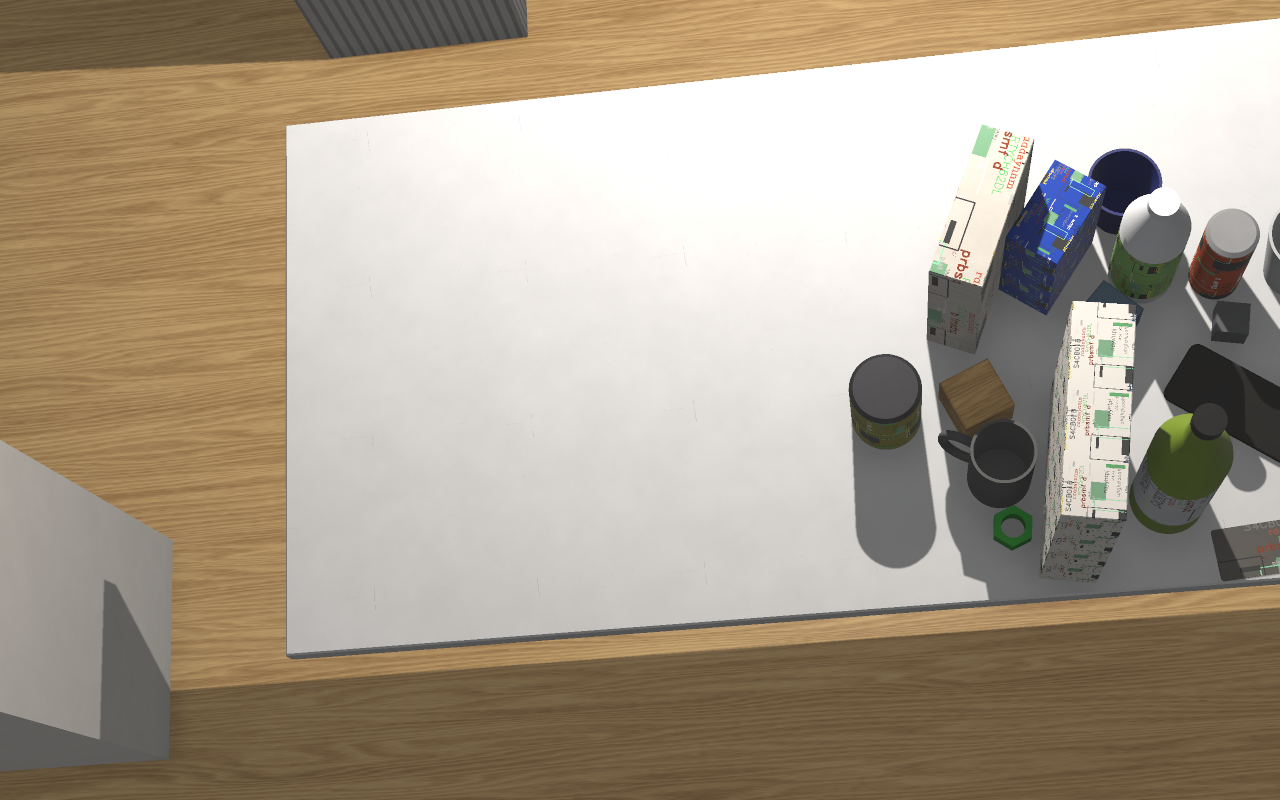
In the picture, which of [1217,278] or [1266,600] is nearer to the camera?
[1217,278]

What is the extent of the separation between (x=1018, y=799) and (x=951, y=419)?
1.00 metres

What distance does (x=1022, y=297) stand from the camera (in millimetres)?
2056

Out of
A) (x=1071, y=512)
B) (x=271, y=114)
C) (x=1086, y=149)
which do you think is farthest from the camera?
(x=271, y=114)

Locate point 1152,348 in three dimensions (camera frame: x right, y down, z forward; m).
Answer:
(0.542, -0.054, 2.038)

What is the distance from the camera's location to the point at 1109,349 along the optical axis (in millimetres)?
1746

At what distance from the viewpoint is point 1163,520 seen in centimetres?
193.0

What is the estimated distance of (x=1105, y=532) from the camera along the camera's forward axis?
1.75m

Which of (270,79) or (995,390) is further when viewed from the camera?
(270,79)

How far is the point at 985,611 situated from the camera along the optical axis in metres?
2.92

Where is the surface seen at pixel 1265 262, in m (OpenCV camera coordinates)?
(0.652, -0.143, 2.009)

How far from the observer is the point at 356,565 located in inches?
82.15

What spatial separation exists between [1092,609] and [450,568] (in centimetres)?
122.0

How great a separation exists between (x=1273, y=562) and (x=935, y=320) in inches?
16.55

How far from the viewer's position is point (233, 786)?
118.07 inches

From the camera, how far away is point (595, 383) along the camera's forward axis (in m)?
2.11

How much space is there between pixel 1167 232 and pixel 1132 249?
0.04 m
